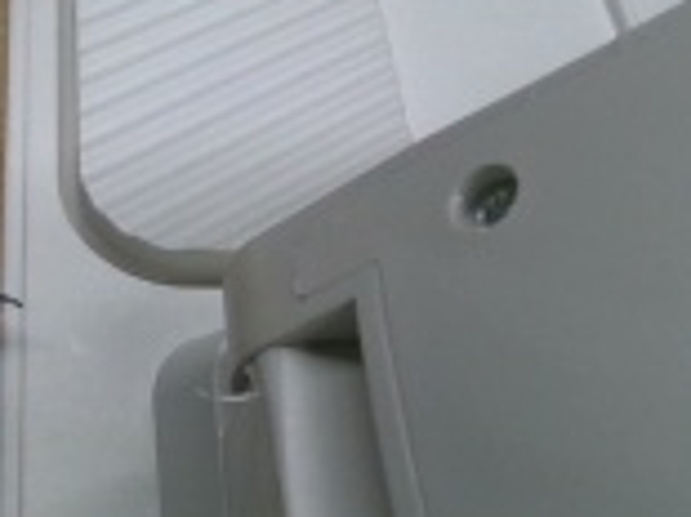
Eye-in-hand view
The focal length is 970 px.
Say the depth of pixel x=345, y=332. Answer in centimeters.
Depth: 7.3 centimeters.

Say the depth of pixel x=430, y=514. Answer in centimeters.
Depth: 6.2 centimeters.

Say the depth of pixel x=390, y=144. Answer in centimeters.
Depth: 11.6 centimeters.

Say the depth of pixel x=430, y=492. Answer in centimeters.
Depth: 6.3 centimeters.

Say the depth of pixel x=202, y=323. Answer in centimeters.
Depth: 10.2 centimeters.

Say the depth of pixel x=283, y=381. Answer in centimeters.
Depth: 7.3 centimeters.

